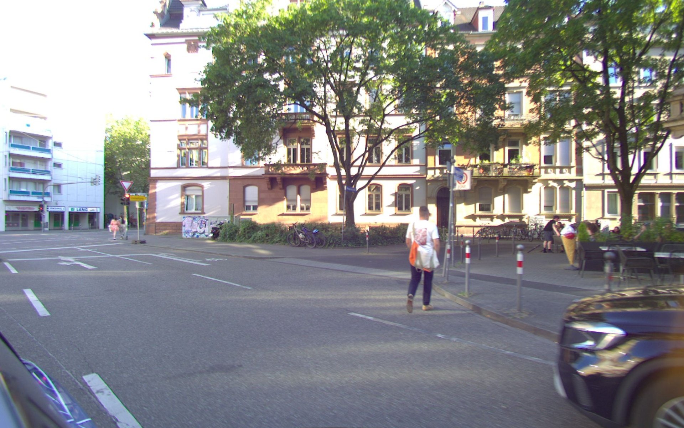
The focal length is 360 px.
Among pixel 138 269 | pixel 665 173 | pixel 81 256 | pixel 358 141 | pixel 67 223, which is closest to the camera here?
pixel 138 269

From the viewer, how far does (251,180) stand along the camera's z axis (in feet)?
97.4

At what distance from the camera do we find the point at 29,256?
14.2 meters

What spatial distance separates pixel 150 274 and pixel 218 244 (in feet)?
39.9

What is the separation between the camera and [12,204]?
44161mm

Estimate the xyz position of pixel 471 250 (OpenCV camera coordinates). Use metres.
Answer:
(2.65, 0.72, 6.99)

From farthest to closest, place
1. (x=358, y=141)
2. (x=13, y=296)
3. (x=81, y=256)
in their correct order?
(x=358, y=141)
(x=81, y=256)
(x=13, y=296)

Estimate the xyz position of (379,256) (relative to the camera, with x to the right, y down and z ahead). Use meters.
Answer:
(1.78, 1.77, 14.74)

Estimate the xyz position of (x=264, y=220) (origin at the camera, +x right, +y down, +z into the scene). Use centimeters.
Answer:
(-597, 60, 2955)

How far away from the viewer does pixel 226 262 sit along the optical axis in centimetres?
1344

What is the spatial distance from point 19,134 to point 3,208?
9.22 m

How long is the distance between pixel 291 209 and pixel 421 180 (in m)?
10.9

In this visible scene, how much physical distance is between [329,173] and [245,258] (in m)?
15.7

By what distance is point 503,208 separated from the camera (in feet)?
91.7

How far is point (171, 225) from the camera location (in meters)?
30.4

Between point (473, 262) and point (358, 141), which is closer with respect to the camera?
point (473, 262)

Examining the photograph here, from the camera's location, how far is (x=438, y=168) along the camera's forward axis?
28256 mm

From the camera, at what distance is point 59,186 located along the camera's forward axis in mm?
41351

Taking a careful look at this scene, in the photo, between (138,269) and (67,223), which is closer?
(138,269)

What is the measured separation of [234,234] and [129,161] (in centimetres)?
4511

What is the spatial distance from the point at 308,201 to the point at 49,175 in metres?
39.3

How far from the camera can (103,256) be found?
14482mm

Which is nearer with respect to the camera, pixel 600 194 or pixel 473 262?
pixel 473 262
